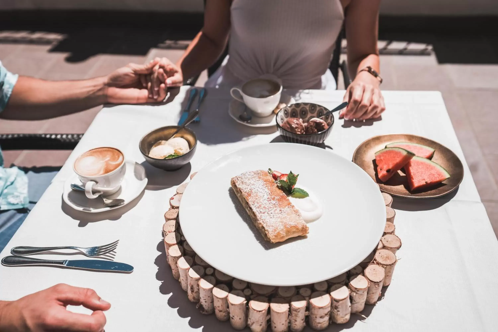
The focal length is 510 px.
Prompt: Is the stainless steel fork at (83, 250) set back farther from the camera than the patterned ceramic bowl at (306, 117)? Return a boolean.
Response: false

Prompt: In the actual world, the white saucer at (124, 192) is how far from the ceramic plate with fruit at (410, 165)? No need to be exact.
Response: 519 mm

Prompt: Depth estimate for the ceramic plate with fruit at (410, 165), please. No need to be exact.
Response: 903 mm

